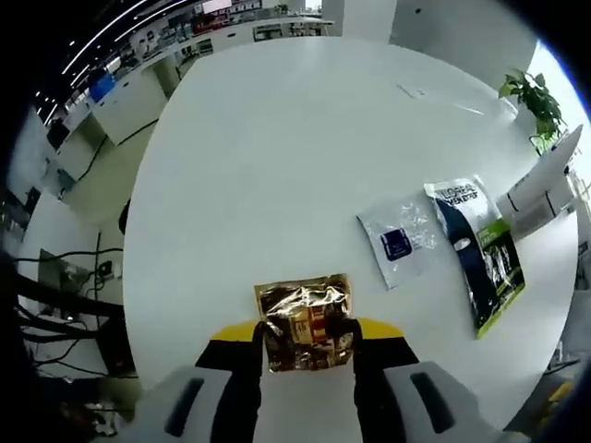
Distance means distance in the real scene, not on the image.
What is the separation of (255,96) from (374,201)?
0.717 ft

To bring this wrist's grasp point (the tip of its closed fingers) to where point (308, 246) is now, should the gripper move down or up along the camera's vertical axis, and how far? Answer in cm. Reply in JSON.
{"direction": "up", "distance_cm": 4.1}

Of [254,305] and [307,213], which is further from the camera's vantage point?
[307,213]

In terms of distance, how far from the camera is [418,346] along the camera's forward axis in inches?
4.08

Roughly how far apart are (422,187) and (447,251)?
6.4cm

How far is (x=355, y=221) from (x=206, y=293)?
0.120 metres

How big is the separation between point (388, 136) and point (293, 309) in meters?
0.199

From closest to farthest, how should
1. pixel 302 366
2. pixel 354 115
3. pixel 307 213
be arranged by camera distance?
pixel 302 366 → pixel 307 213 → pixel 354 115

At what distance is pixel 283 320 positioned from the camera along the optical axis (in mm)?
96

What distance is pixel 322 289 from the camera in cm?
10.3

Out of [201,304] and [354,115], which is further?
[354,115]

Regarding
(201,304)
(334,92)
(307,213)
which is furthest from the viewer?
(334,92)

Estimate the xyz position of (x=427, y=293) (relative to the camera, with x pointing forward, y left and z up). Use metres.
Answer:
(0.119, -0.091, -0.044)

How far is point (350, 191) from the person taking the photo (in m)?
0.152

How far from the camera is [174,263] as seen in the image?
0.412ft

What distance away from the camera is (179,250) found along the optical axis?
130mm

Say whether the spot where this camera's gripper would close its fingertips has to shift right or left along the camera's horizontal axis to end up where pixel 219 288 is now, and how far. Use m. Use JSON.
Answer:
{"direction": "left", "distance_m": 0.055}

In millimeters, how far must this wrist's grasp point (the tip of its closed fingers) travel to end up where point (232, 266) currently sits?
55

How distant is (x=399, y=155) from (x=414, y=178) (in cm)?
3.1

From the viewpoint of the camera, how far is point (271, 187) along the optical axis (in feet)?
0.500

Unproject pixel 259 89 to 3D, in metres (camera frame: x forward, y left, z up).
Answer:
(0.228, 0.067, 0.216)

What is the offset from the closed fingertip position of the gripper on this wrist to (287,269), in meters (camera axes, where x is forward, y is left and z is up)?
(0.002, 0.009, 0.026)

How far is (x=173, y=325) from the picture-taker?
4.22 inches

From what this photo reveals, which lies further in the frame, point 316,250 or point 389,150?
point 389,150

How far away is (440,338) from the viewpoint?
0.105 m

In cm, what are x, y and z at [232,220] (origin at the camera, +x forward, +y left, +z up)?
(14.0, 5.5, 1.0)

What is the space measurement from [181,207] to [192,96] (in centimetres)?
25.2
